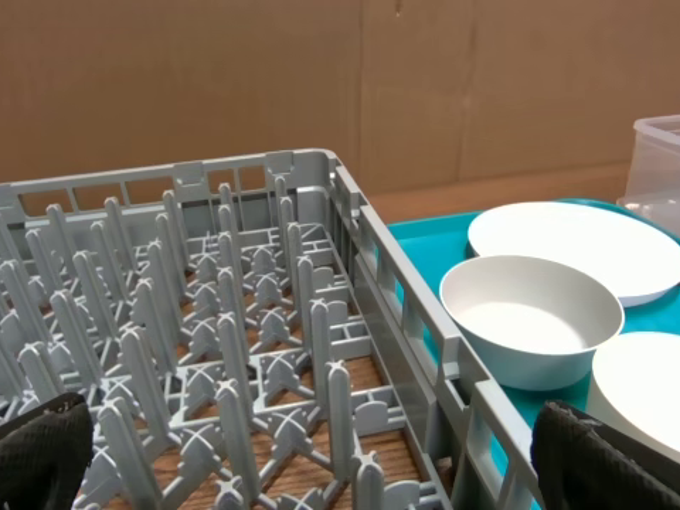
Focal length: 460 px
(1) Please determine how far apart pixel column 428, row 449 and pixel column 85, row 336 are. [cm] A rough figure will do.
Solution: about 23cm
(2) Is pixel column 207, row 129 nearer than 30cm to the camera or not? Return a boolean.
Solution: false
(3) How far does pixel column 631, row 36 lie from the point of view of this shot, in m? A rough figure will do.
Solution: about 0.62m
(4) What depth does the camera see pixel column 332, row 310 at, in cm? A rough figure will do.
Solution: about 38cm
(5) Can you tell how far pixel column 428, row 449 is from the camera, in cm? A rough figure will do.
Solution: about 26cm
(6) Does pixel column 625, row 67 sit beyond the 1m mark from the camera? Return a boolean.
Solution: false
